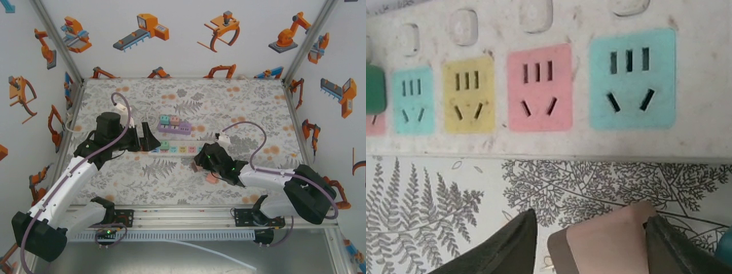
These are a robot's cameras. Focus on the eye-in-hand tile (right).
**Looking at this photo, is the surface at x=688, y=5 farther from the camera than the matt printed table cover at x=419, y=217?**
no

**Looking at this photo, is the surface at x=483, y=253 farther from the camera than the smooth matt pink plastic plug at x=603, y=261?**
no

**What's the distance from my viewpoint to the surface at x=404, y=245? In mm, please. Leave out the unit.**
282

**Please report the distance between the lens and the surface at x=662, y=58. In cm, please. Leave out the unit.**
13.6

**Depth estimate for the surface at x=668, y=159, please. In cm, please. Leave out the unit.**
13.7

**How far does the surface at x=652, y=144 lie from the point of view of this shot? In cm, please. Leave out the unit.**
13.8

